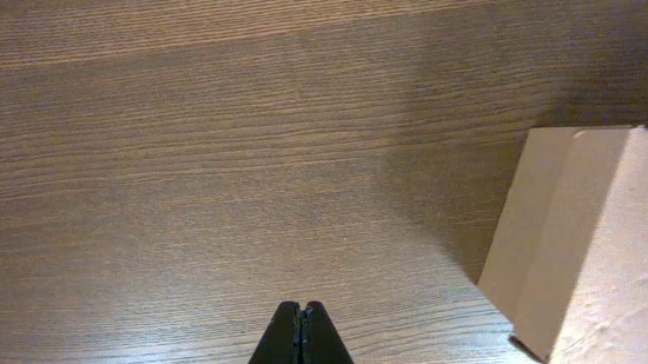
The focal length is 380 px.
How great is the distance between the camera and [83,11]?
0.967ft

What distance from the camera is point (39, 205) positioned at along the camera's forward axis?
314 millimetres

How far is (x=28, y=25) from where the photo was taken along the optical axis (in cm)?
29.6

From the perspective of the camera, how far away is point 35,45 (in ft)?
0.978

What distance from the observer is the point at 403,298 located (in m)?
0.320

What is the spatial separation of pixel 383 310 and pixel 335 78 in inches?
7.64

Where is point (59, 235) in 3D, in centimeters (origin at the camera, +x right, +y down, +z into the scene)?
(-22.8, 4.6, 31.7)

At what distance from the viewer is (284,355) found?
0.216ft

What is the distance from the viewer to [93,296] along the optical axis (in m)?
0.323

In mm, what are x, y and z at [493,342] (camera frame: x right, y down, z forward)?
(141, 134, 324)

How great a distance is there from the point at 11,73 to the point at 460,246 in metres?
0.395

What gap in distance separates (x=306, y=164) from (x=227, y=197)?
0.071 metres

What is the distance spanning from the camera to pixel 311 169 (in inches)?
12.14

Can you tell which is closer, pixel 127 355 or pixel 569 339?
pixel 569 339

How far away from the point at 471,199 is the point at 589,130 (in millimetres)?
96

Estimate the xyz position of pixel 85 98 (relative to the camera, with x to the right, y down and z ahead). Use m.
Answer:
(-0.196, -0.069, 0.303)

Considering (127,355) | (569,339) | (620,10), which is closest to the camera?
(569,339)

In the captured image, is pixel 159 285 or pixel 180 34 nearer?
pixel 180 34

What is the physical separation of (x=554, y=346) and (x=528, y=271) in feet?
0.174

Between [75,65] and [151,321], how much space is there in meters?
0.224

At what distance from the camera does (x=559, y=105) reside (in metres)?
0.301

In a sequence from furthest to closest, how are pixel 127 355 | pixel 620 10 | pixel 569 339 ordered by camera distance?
pixel 127 355 > pixel 620 10 > pixel 569 339
